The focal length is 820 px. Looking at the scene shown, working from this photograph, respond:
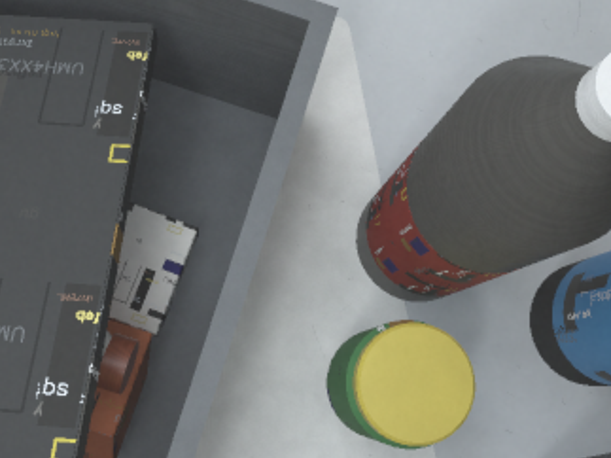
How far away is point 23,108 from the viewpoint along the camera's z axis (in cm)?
43.4

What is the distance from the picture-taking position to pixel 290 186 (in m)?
0.586

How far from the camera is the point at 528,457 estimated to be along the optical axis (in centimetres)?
57.2

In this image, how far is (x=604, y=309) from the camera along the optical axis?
0.478 meters

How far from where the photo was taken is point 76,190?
41.3cm
